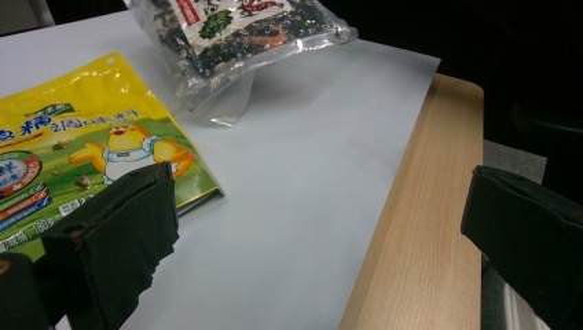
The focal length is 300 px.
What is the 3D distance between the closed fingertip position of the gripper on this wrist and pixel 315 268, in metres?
0.08

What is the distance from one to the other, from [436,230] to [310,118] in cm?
14.7

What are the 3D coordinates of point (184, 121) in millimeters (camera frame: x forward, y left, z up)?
(267, 94, 38)

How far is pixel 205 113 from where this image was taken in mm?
280

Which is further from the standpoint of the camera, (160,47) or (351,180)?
(160,47)

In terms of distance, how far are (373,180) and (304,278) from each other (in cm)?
10.1

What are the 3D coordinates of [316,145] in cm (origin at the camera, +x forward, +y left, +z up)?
(25.9, -2.3, 1.7)

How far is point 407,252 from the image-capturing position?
0.21m

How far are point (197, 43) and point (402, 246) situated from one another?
24.0cm

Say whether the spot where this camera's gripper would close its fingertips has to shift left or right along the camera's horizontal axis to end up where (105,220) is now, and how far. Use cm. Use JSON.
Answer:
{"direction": "left", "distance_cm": 4.8}

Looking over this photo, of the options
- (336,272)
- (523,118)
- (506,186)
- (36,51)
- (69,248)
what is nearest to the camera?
(69,248)

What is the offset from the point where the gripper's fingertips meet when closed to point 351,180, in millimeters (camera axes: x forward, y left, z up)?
(117, -36, -6)

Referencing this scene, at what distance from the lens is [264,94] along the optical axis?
0.32 metres

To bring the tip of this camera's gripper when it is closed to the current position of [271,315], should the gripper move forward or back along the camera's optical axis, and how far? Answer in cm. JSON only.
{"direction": "forward", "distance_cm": 3.5}

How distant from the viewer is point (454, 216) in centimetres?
23.7

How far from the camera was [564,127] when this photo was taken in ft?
0.95

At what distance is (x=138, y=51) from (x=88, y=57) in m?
0.06

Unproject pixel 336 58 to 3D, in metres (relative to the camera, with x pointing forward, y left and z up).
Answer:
(0.420, -0.065, 0.150)

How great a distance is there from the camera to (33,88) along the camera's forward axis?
0.851ft

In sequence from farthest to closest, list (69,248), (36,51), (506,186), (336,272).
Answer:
1. (36,51)
2. (336,272)
3. (506,186)
4. (69,248)

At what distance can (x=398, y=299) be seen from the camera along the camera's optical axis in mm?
178

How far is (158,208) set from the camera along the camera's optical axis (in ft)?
0.25

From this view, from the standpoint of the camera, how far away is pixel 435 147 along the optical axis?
1.009 feet

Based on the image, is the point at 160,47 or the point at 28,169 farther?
the point at 160,47

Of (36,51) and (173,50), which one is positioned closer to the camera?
(173,50)

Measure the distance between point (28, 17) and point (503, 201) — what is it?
195.8 centimetres

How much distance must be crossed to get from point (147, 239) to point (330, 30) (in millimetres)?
242
